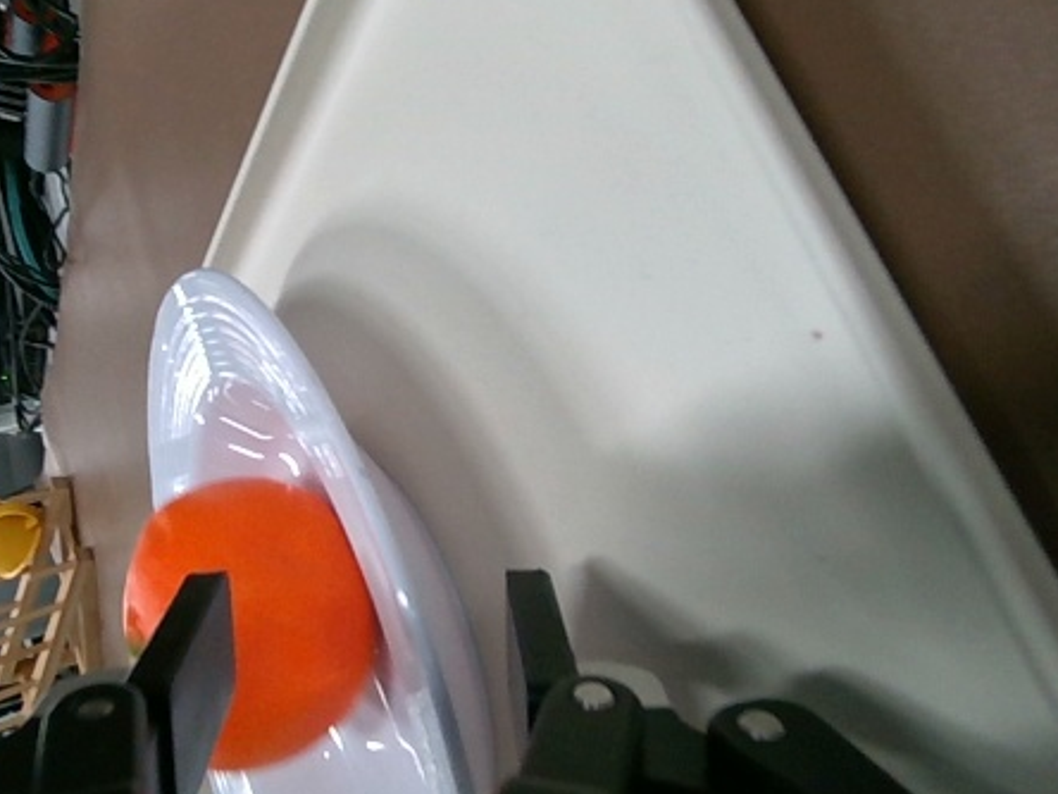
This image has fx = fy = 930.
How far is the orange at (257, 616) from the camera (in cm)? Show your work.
Real span ≈ 6.2 cm
Endpoints: (177, 496), (329, 724)
Span in pixels = √((329 − 177)² + (724 − 496)²) = 274 px
Distance from the camera = focal length × real span ÷ span in pixels = 930 × 6.2 ÷ 274 = 21.0 cm
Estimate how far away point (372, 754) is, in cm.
22.8
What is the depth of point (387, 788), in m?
0.225
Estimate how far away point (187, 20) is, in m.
0.348
